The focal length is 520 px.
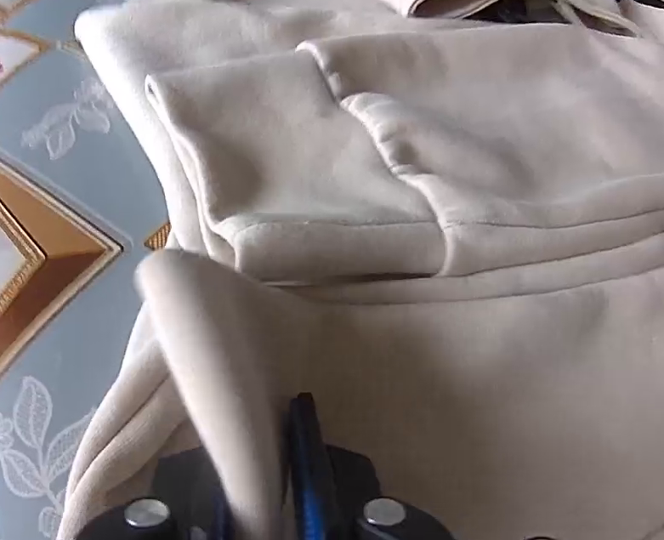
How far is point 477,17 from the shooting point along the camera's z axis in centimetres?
27.9

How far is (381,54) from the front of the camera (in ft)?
0.71

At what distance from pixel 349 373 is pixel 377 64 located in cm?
14.0

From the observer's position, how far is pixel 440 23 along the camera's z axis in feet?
0.82

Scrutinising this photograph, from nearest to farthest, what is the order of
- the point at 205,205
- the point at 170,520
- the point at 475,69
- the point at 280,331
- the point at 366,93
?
1. the point at 170,520
2. the point at 280,331
3. the point at 205,205
4. the point at 366,93
5. the point at 475,69

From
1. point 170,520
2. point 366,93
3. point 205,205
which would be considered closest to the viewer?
point 170,520

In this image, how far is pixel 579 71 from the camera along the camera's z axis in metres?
0.26

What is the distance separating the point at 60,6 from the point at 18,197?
176mm

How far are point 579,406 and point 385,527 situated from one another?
0.326ft

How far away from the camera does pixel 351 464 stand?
0.09 meters

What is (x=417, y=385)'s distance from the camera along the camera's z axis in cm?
13.9

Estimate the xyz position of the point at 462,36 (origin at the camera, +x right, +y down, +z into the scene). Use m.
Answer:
(0.069, -0.116, 0.239)

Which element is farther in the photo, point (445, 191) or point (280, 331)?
point (445, 191)

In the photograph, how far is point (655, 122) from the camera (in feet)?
0.79

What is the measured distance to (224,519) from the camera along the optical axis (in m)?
0.08

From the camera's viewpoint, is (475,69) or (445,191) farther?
(475,69)

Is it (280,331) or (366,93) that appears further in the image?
(366,93)

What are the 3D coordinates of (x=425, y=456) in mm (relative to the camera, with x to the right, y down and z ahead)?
(26, 49, 133)

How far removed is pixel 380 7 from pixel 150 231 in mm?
184

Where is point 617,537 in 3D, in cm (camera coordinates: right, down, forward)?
(9.2, 7.9, 12.8)

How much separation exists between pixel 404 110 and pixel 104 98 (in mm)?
138

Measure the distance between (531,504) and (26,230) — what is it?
0.645ft

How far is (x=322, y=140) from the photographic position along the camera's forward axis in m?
0.18
